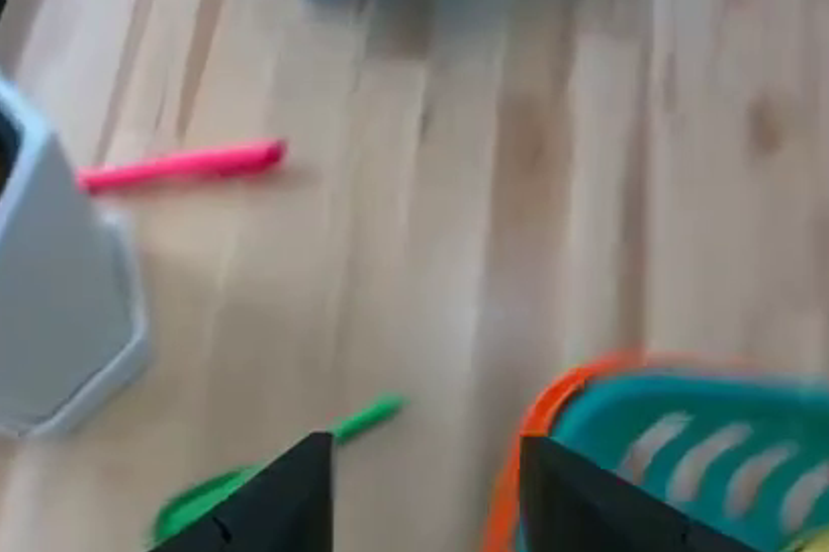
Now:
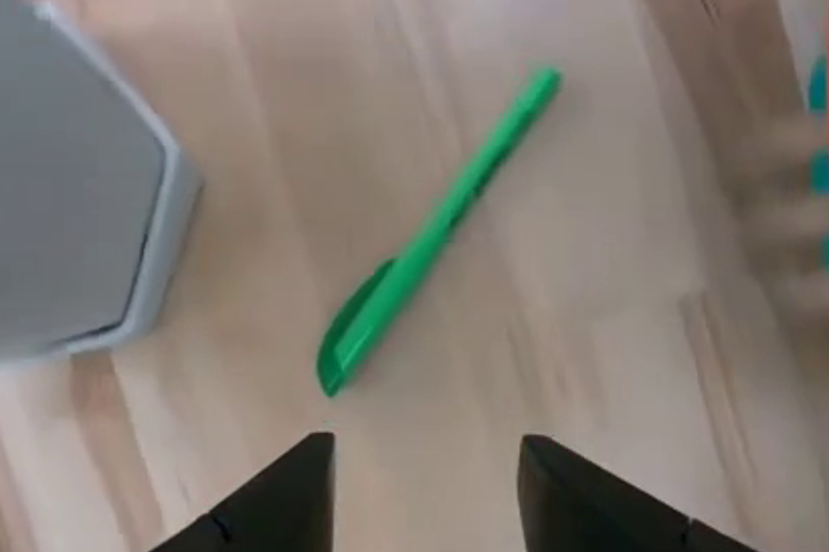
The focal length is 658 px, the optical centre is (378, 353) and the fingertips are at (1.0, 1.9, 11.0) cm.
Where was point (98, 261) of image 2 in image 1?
[50, 378]
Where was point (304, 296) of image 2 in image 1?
[176, 464]
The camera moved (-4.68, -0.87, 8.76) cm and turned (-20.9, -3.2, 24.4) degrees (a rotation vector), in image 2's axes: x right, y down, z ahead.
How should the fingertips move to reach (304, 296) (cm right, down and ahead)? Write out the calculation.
Match in image 1: (176, 464)
Lens distortion: small
With the camera's turn undone = (176, 464) rotated by (20.9, 3.2, -24.4) degrees = (230, 293)
Shift in x = 230 - 304 = -74 px
Pixels from centre = 230 - 378 = -148 px
Depth = (focal length · move right - pixels from centre · move ahead) / shift = (658 · (-4.68) - (-148) · 8.76) / (-74) = (-3079.44 - (-1296.48)) / (-74) = -1782.96 / (-74) = 24.1 cm
Right of the camera = (x - centre x) · depth / focal length = (304 - 378) · 24.1 / 658 = -2.7 cm
Down from the camera = (y - centre y) · depth / focal length = (296 - 353) · 24.1 / 658 = -2.1 cm
From the fingertips = (right, down, depth) - fingertips = (-2.7, -2.1, 24.1) - (1.0, 1.9, 11.0) = (-3.7, -4.0, 13.1) cm
Between the fingers? no
